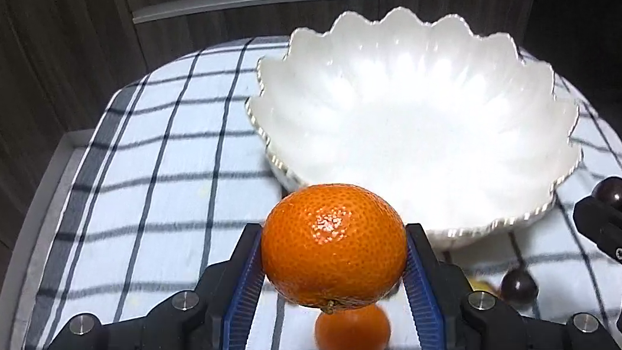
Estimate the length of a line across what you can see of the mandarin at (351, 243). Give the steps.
True size ≈ 4.1 cm
Edges: (262, 257), (405, 236)
Size in pixels = sqrt((405 - 262)^2 + (257 - 236)^2) = 145 px
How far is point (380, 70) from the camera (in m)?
0.388
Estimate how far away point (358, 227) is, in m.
0.094
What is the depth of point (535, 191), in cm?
24.0
